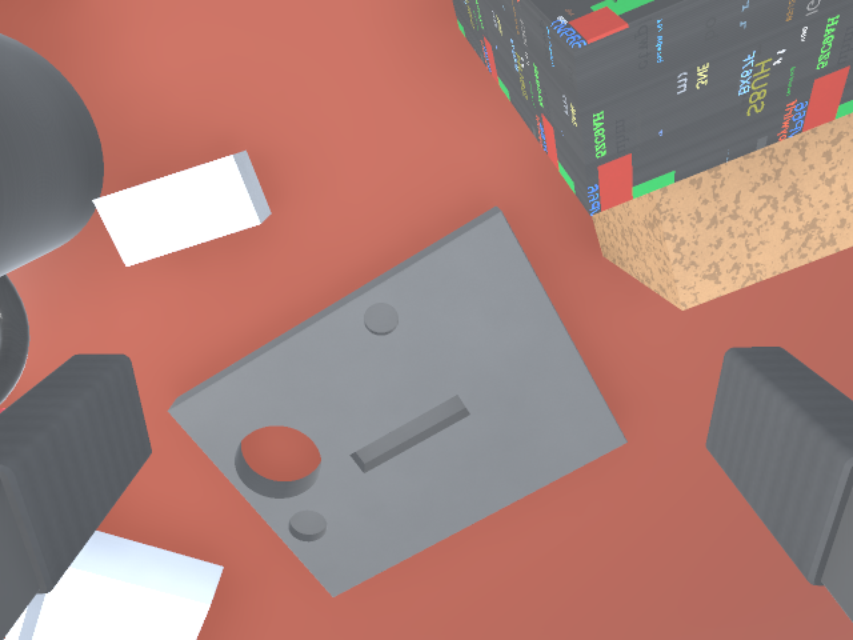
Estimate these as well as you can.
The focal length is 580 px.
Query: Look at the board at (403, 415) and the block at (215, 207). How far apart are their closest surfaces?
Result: 5 cm
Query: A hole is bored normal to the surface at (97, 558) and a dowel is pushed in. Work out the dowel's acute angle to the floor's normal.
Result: 90°
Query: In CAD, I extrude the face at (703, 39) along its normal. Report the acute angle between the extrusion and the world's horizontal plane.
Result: 62°
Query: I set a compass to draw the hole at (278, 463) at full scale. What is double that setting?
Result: 4 cm
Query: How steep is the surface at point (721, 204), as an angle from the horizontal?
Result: 0°
